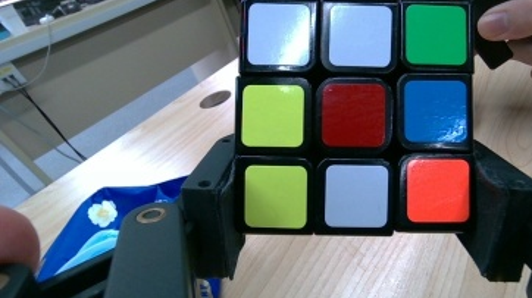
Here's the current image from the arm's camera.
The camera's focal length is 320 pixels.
To make 'the blue wet-wipe pack is ___ the camera than the colour puzzle cube at x=353, y=162' false, which would you put in the blank, farther from or closer to? Answer: closer to
In standard image coordinates, where y grows downward, which of the colour puzzle cube at x=353, y=162 or the blue wet-wipe pack has the larger y value? Answer: the blue wet-wipe pack
Which word wrongly describes where the blue wet-wipe pack is relative to the colour puzzle cube at x=353, y=162, right or left? Answer: right
To touch the blue wet-wipe pack, would the camera have to travel farther than the colour puzzle cube at x=353, y=162 is from it? Answer: yes
Scanning sideways across the image, starting from which edge, left or right, would the colour puzzle cube at x=353, y=162 turn up sooner? Answer: right
Should a person facing the camera turn left to look at the blue wet-wipe pack? Answer: no
